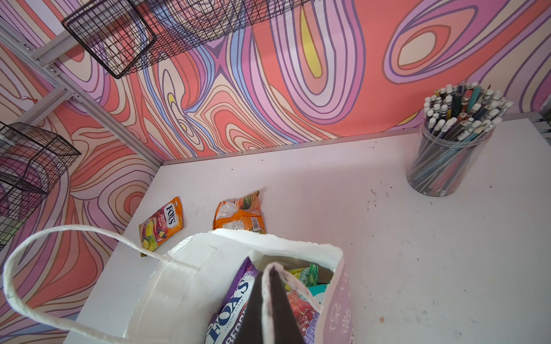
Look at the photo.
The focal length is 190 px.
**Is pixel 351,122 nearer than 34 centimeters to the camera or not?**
No

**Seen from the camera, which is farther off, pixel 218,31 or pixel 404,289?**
Pixel 218,31.

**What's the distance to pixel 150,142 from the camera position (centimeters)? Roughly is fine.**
The camera is 81 centimeters from pixel 150,142.

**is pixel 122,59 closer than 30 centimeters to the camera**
No

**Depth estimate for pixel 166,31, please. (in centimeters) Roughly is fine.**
It's about 45 centimeters away.

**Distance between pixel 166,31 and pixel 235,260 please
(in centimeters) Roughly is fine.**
Best guess: 49 centimeters.

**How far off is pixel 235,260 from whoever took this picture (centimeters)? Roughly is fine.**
Roughly 28 centimeters.

